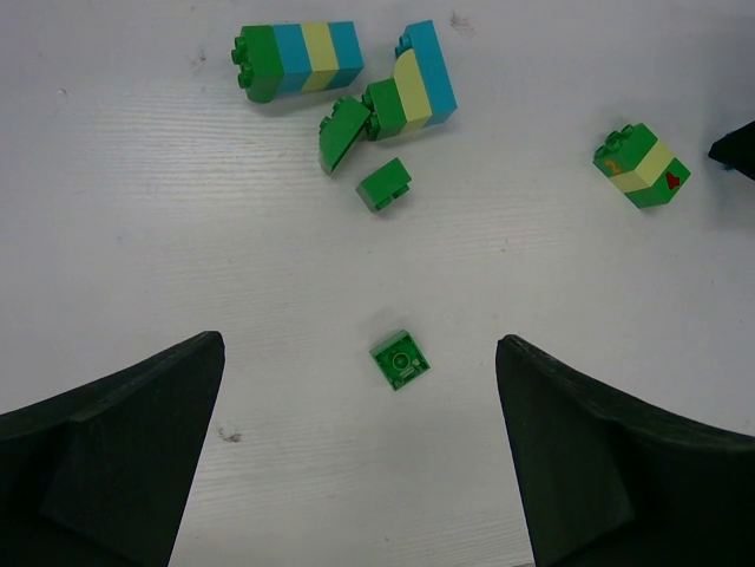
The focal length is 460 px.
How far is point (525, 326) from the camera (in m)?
0.367
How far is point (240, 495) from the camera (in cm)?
34.1
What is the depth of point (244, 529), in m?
0.342
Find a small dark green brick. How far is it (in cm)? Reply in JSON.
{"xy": [402, 363], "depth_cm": 34.0}
